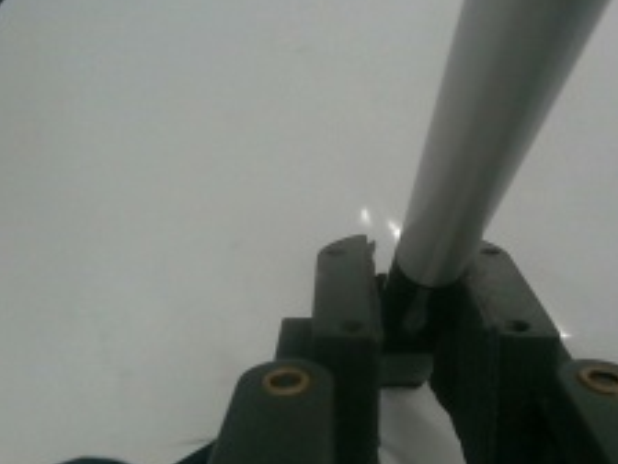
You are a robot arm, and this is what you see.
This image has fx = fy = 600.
**Question:** how far away is the spot at pixel (379, 189) from the camera in this shot
**Answer:** 13.7 cm.

**Question:** Does the spot at pixel (395, 354) or the spot at pixel (224, 51) sit farther from the camera?
**Answer:** The spot at pixel (224, 51).

**Question:** What's the camera depth reading for the spot at pixel (153, 125)?
**Answer:** 17.9 cm.

